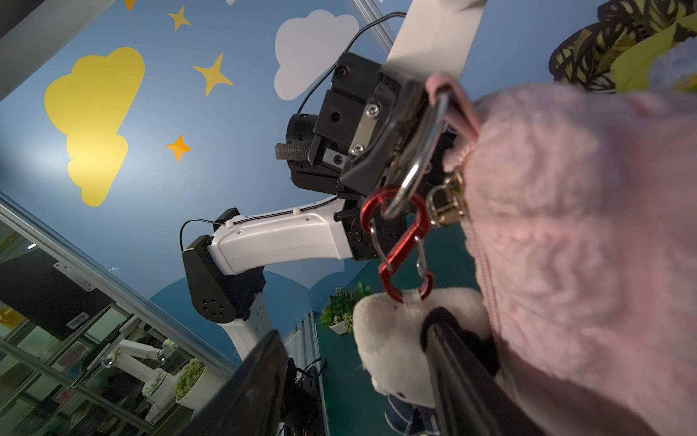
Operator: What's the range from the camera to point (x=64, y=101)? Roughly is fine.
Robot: around 63 cm
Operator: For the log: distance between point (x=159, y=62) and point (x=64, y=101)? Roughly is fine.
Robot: around 25 cm
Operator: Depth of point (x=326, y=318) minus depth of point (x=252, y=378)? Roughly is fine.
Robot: around 58 cm
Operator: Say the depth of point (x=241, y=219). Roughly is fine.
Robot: around 32 cm
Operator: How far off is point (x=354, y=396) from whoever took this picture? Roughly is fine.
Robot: around 49 cm
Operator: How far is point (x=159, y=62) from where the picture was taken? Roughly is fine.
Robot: around 66 cm
